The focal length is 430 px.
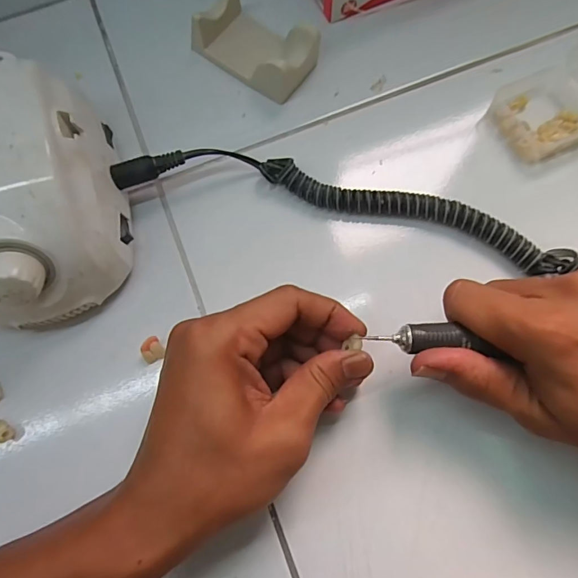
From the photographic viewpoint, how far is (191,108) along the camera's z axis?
1.054 feet

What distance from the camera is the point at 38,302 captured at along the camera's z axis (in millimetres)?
239

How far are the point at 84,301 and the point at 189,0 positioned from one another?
0.27m

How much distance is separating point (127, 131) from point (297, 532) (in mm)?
288

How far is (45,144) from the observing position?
225 mm

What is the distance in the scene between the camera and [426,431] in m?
0.25

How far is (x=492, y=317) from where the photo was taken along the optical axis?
0.21 meters

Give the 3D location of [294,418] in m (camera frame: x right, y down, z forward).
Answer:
(0.003, 0.060, 0.198)

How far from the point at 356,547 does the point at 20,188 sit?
0.26 meters

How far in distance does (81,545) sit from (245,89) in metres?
0.30

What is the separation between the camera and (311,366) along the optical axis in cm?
22.2

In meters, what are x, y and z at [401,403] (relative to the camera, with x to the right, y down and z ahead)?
(0.066, 0.067, 0.254)

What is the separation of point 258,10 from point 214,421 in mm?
326

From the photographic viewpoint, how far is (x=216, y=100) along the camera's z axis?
0.32 metres

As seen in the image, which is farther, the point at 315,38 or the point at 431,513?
the point at 315,38

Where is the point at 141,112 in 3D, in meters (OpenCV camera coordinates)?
(-0.111, -0.133, 0.319)

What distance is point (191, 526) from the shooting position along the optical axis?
0.18m

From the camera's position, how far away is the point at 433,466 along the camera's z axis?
24.3 centimetres

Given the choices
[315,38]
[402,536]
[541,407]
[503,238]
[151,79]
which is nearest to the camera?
[541,407]

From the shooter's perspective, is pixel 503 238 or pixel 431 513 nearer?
pixel 431 513

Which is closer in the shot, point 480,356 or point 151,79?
point 480,356

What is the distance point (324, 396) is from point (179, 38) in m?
0.30

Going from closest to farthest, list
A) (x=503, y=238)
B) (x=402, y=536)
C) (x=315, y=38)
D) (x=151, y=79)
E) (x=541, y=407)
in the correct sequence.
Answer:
(x=541, y=407), (x=402, y=536), (x=503, y=238), (x=315, y=38), (x=151, y=79)
